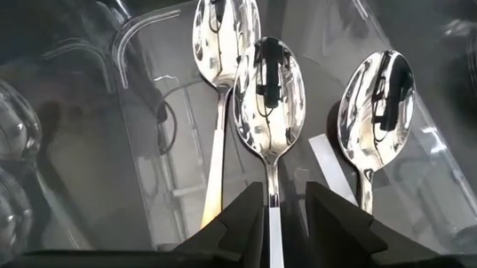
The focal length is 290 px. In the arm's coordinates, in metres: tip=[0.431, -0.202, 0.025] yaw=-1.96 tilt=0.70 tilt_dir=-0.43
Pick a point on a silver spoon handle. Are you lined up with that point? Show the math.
Silver spoon handle: pixel (273, 181)
Where the gripper would land, going straight down: (278, 200)
Error right in the image ≈ -0.002 m
Error up in the image ≈ 0.009 m
Image right, in the arm's axes = (cos(yaw), sin(yaw)) = (cos(-1.96), sin(-1.96)) = (-0.379, -0.925)
Image up, in the arm's axes = (-sin(yaw), cos(yaw)) = (0.925, -0.379)
Move = error right × image right + error up × image up = -0.002 × (-0.379, -0.925) + 0.009 × (0.925, -0.379) = (0.009, -0.002) m
Goal = tip + move = (0.431, -0.202) + (0.009, -0.002) = (0.440, -0.204) m
Length of the move = √(0.009² + (-0.002)²) = 0.009 m
Lined up (within 0.02 m)? 0.009 < 0.02, so yes
